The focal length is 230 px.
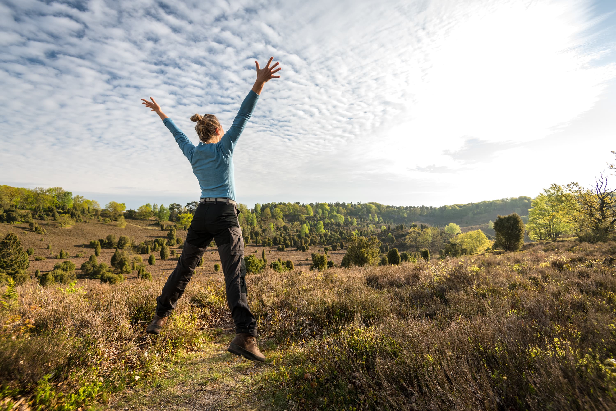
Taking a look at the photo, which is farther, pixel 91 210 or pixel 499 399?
pixel 91 210

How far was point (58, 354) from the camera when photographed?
7.02 ft

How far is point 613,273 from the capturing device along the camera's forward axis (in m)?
4.83

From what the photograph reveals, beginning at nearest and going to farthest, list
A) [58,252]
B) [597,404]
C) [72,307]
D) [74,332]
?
[597,404], [74,332], [72,307], [58,252]

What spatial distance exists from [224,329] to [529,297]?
5166 millimetres

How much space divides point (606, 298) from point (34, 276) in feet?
108

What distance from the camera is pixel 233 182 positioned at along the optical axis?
2.82m

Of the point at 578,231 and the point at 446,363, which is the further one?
the point at 578,231

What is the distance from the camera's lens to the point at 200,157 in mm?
2715

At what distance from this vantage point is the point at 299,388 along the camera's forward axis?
8.13ft

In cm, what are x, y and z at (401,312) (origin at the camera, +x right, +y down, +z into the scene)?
(162, 186, 405)

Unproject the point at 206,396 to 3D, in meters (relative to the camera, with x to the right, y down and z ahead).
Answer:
(-1.05, 1.98, 2.42)

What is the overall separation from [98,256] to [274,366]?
43254 millimetres

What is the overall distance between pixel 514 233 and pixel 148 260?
42.9 m

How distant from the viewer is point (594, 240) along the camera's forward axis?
18219mm

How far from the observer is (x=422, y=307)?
166 inches

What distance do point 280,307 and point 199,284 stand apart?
2.63 m

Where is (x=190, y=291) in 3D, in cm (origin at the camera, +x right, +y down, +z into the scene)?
(-257, 188, 509)

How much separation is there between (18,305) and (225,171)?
2844 millimetres

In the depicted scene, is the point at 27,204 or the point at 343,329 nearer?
the point at 343,329

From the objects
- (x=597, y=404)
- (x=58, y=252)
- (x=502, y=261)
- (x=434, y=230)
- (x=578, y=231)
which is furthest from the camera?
(x=434, y=230)

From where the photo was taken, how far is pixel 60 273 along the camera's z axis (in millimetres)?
20203

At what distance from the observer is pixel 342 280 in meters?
6.80
